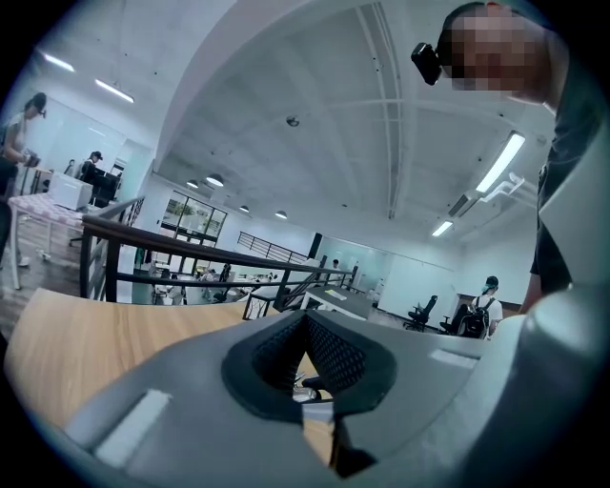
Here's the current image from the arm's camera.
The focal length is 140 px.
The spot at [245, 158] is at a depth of 3.93m.
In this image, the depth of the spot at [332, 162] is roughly 3.29m.
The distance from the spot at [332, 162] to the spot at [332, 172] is 0.43m.
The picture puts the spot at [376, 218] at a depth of 4.96m.
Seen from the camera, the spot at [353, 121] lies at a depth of 1.99m.
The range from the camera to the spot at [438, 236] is 3.89m.
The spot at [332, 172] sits 3.71m from the camera.
